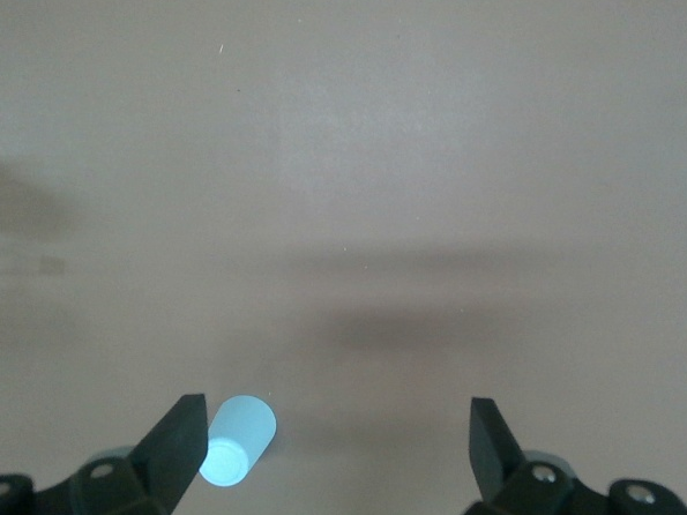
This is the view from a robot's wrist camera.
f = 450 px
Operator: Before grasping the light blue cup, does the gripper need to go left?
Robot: Yes
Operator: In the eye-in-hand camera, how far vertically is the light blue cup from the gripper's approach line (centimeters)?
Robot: down by 18
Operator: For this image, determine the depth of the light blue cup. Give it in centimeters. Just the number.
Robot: 49
